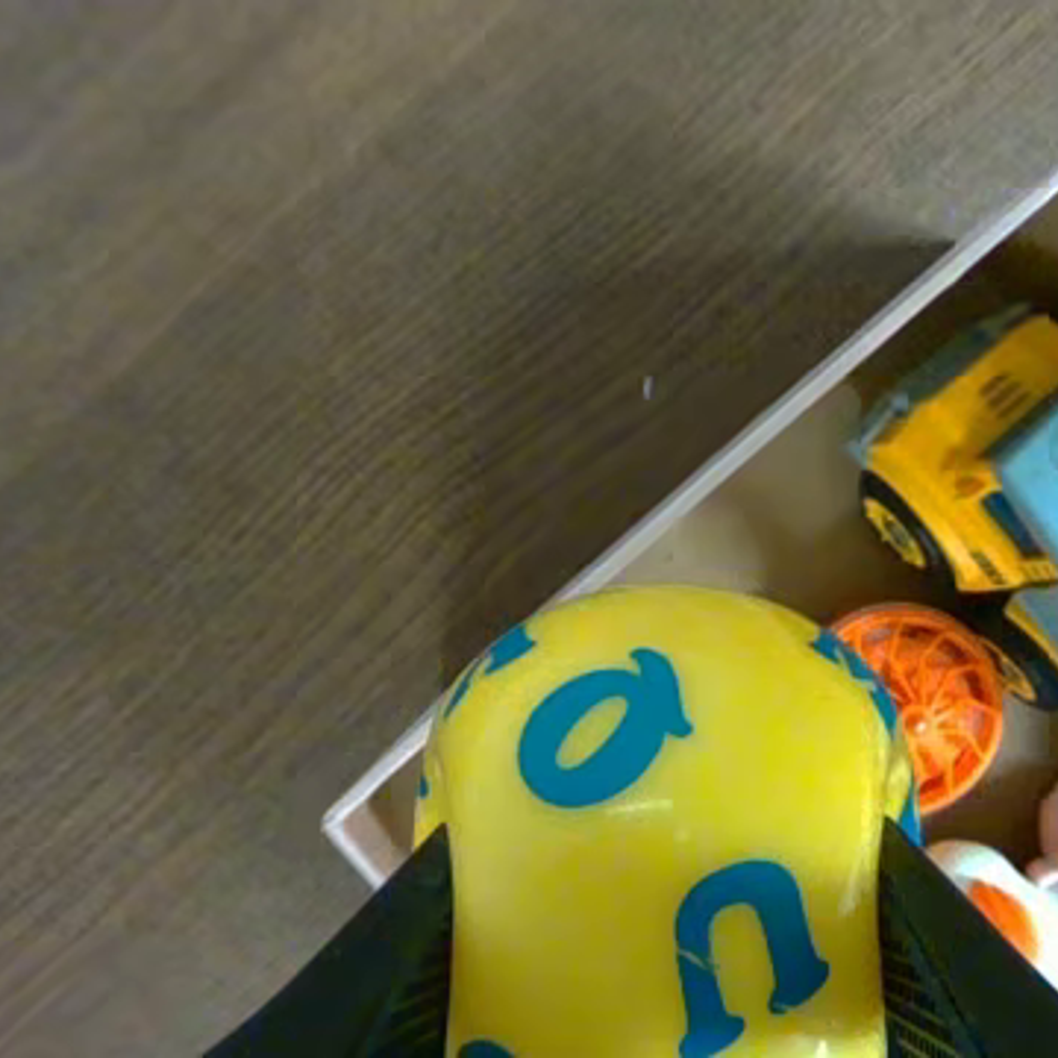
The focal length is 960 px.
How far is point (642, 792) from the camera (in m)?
0.077
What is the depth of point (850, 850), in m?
0.080
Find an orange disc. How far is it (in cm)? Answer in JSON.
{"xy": [924, 650], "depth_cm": 23.0}
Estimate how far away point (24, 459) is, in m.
0.244
